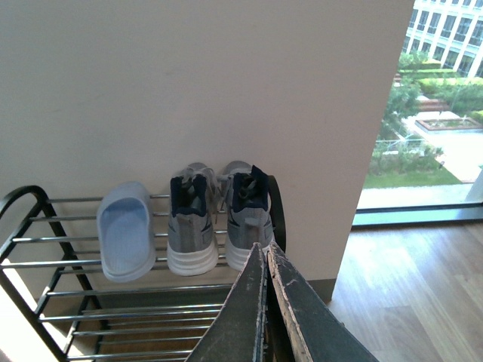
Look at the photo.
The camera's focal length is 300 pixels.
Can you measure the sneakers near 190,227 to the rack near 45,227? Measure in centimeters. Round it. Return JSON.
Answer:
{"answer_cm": 40}
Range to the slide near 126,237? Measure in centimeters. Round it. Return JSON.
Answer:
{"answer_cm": 50}
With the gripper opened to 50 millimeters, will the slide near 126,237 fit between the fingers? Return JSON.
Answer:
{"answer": false}
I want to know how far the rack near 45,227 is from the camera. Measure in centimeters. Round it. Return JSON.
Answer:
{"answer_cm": 63}
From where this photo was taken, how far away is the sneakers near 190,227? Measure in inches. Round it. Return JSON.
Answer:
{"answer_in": 17}
